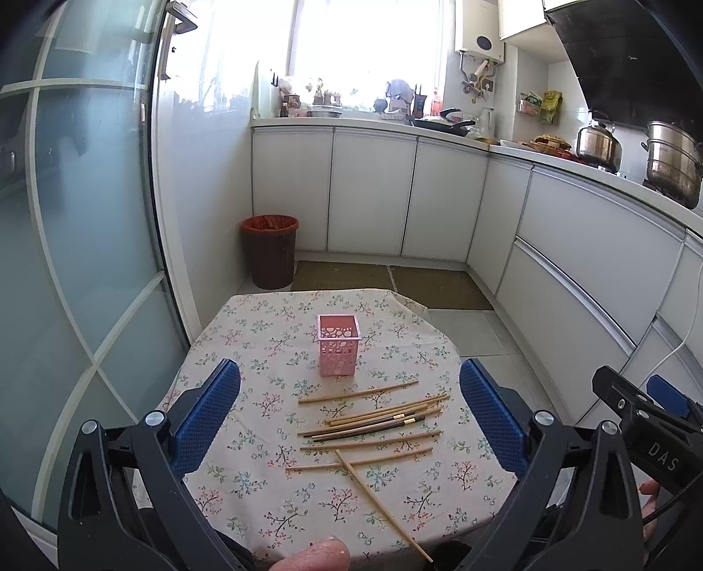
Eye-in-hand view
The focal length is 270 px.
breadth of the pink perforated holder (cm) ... 6.9
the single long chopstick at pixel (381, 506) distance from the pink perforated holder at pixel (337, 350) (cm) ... 28.2
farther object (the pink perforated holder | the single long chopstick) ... pink perforated holder
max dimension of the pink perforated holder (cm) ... 12.4
